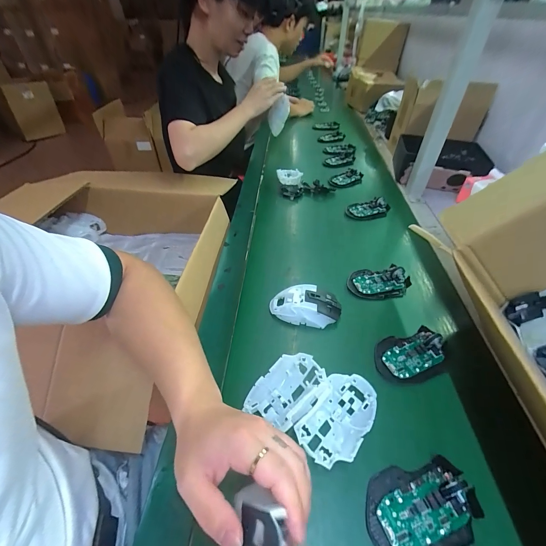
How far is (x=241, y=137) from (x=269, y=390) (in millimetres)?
821

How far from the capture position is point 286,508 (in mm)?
207

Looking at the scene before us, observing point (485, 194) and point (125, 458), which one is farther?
point (485, 194)

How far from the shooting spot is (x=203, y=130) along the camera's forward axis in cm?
66.4

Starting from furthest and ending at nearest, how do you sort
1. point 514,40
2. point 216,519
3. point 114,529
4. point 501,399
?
1. point 514,40
2. point 501,399
3. point 114,529
4. point 216,519

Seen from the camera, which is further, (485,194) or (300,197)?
(300,197)

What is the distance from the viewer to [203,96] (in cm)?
71.3

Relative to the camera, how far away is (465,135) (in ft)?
2.770

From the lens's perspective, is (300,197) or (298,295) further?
(300,197)

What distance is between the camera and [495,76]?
77.8 cm

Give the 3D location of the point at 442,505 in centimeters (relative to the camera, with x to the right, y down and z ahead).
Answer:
(17.4, 23.8, 28.6)

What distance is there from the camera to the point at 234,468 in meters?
0.226

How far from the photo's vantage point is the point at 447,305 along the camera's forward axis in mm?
621

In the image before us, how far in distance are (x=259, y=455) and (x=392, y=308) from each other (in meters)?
0.382

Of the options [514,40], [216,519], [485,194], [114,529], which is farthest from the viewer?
[514,40]

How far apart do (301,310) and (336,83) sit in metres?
2.015

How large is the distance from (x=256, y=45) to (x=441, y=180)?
91.6 centimetres

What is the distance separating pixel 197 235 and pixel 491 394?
2.547 feet

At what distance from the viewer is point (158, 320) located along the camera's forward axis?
33.3 centimetres

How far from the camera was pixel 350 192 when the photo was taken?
79.3cm

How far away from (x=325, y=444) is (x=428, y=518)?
115mm

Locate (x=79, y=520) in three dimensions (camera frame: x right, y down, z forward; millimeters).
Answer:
(-196, 251, 284)

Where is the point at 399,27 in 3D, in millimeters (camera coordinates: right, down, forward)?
(583, -1130, 1284)
